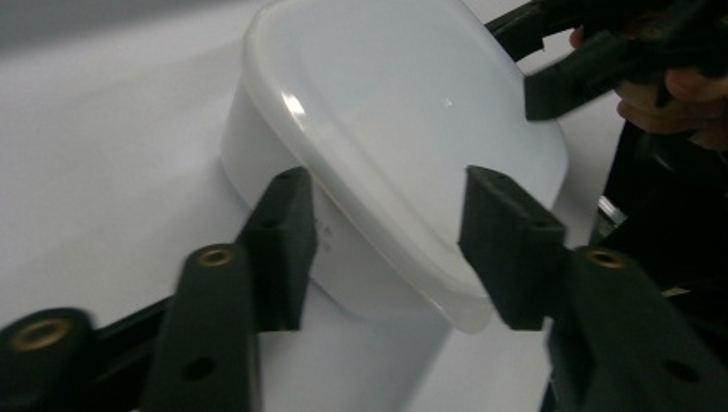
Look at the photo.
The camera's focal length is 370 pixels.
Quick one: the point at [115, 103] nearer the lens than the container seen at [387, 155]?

no

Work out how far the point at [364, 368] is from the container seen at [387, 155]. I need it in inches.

Close to 3.3 in.

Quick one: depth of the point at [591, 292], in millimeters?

Approximately 63 mm.

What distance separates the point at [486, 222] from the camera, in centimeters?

8.9 cm or so.

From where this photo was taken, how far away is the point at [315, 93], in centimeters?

Looks like 11.0 cm.

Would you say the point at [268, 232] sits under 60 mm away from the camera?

no

